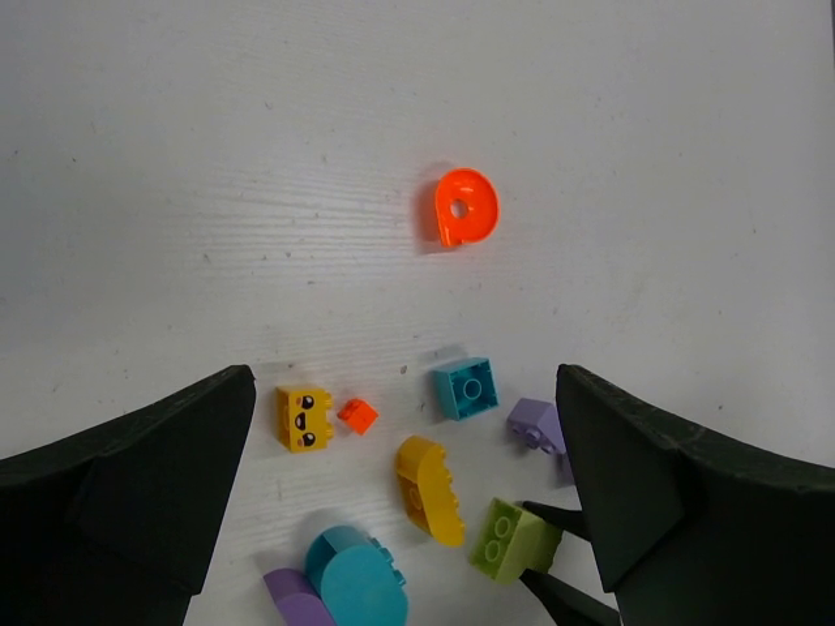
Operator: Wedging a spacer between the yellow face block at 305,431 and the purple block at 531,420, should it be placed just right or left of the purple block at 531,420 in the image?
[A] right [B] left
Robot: [B] left
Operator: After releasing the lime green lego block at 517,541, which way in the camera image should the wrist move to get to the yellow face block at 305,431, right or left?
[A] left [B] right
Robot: [A] left
